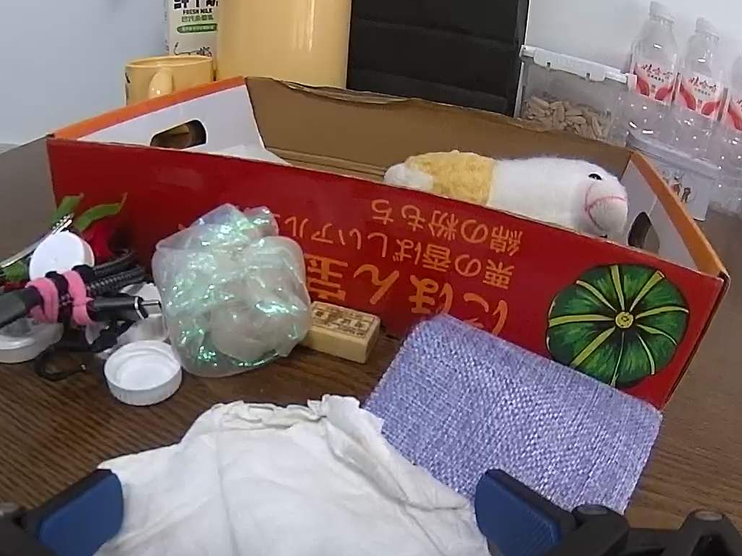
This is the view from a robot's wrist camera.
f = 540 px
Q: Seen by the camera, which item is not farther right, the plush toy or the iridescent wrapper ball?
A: the iridescent wrapper ball
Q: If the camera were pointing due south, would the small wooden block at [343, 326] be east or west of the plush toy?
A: east
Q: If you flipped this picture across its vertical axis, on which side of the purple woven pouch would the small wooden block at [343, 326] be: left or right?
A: right
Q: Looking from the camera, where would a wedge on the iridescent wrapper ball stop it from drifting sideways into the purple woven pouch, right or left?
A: right
